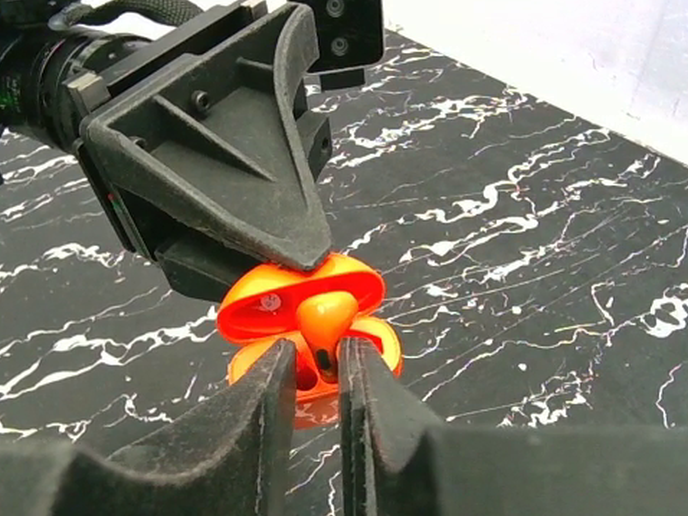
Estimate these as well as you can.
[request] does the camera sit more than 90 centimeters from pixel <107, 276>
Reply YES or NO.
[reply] NO
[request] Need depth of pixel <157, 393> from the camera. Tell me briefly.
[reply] Looks like 34.0 centimeters.
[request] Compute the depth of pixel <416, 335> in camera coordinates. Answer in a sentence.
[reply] It's about 36.6 centimeters away.
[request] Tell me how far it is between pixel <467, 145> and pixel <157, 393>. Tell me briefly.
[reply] Around 36.5 centimeters, point to point.
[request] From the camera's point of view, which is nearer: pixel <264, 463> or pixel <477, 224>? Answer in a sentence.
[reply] The nearer one is pixel <264, 463>.
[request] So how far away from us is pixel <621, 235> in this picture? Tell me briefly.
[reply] Close to 43.5 centimeters.
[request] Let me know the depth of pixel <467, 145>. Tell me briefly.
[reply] 54.9 centimeters.
